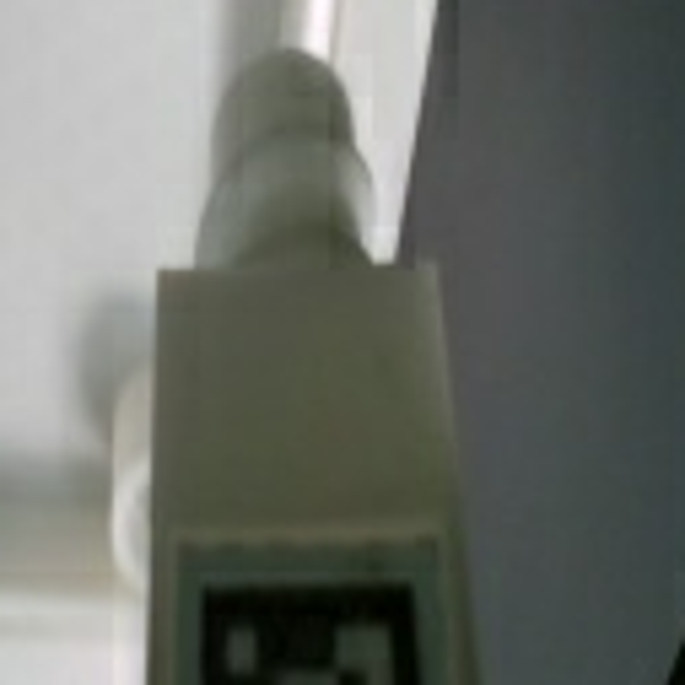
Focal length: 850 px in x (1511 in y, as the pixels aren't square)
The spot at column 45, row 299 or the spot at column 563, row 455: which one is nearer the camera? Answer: the spot at column 45, row 299
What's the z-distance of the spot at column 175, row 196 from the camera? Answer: 227mm
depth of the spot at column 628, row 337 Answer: 278mm
